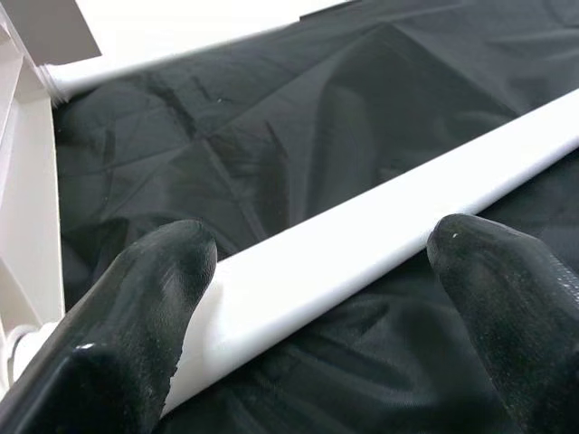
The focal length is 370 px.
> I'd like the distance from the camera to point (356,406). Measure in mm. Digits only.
114
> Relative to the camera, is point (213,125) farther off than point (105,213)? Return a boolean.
true
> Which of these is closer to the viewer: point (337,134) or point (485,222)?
point (485,222)
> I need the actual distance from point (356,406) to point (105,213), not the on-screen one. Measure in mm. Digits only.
168
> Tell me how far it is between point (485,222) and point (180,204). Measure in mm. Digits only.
159
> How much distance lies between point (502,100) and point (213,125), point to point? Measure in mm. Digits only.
197
